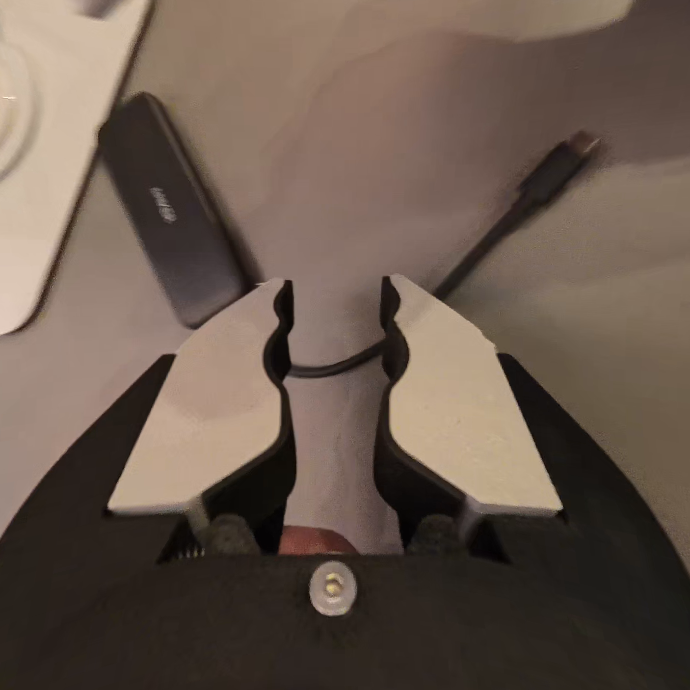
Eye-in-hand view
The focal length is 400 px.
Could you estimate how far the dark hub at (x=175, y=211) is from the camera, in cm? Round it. Looks like 18 cm.
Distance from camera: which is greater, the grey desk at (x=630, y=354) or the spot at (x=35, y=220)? It's the spot at (x=35, y=220).
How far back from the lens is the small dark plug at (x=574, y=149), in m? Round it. 0.14 m, roughly.
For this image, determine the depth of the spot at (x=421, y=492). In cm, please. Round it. Roughly 7 cm from the viewpoint.
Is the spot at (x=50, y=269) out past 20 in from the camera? No.
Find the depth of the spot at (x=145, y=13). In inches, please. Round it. Maybe 8 in.
